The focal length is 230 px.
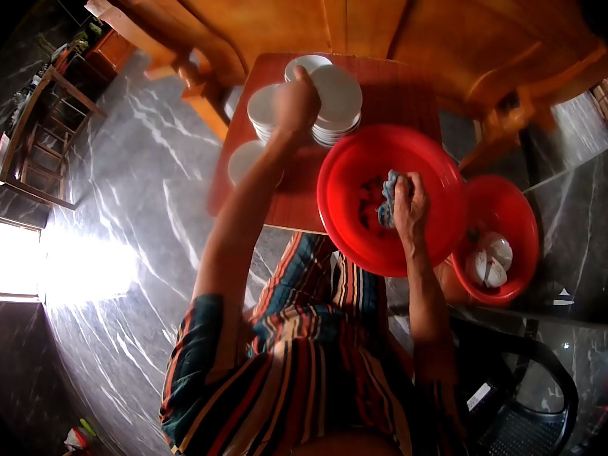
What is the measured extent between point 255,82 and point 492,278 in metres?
0.876

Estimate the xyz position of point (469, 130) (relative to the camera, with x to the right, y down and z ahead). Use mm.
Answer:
(861, -513, 916)

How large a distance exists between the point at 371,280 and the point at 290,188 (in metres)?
0.285

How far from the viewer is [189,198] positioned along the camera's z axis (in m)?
1.084

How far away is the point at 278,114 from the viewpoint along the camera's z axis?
313 mm

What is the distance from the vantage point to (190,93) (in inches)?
28.78

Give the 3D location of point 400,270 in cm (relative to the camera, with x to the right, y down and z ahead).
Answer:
(16.5, 7.2, 37.2)

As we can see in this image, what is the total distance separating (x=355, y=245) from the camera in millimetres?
397

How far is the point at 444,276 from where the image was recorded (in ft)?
1.985

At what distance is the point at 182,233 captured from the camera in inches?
41.65

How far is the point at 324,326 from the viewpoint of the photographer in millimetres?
450

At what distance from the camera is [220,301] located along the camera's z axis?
0.237 m

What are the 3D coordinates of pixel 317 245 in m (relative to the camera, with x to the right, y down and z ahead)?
(0.032, 0.042, 0.559)

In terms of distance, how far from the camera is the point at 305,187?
21.22 inches
